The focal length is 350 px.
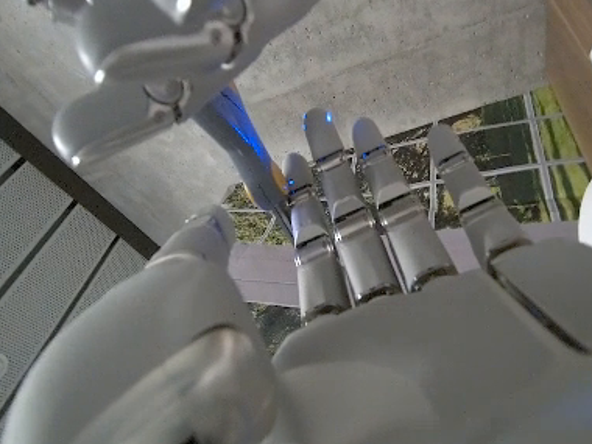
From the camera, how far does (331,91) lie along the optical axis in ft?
2.908

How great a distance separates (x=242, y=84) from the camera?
93.8 centimetres

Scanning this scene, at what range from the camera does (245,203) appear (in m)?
0.995

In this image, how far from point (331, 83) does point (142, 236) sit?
108.6 centimetres

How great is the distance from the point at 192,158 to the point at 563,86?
1031mm

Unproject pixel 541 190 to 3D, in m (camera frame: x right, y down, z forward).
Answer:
(0.440, -0.051, 0.575)

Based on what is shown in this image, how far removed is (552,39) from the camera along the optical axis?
0.624 m

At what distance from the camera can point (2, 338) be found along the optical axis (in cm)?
116.3

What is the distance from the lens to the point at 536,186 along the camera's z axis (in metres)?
0.584

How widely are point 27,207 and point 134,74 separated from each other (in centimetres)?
145.6

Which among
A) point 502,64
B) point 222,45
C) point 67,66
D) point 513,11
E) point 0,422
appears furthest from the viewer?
point 0,422

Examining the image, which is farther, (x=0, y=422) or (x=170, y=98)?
(x=0, y=422)

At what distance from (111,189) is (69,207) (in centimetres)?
14.4

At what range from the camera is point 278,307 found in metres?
0.670

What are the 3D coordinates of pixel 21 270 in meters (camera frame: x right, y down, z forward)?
(-0.863, 0.137, 1.216)

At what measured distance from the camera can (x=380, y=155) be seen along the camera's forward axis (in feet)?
0.421

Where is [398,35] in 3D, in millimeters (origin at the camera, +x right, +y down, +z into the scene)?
(232, -388, 747)

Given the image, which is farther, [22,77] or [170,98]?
[22,77]

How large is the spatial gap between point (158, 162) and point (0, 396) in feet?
2.538

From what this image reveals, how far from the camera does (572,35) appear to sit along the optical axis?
0.517 meters

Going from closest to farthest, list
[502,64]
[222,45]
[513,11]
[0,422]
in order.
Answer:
1. [222,45]
2. [513,11]
3. [502,64]
4. [0,422]

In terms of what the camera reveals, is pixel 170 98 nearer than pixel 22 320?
Yes

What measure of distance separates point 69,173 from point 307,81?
986 millimetres
